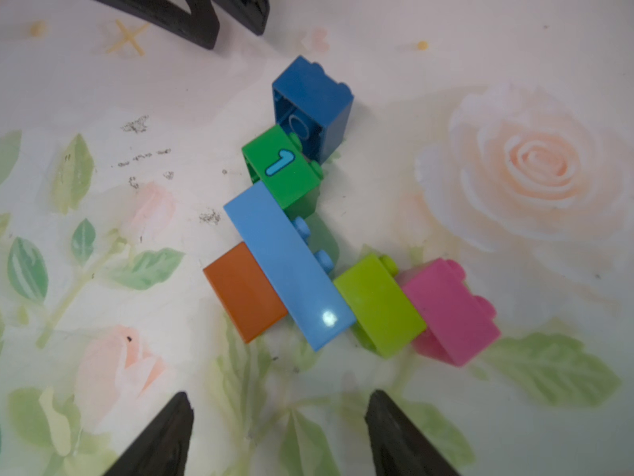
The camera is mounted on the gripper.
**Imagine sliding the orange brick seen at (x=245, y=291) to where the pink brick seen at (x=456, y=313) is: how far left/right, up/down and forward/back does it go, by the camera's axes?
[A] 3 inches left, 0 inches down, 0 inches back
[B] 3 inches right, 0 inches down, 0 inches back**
[B]

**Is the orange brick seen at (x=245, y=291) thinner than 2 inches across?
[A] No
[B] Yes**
[B]

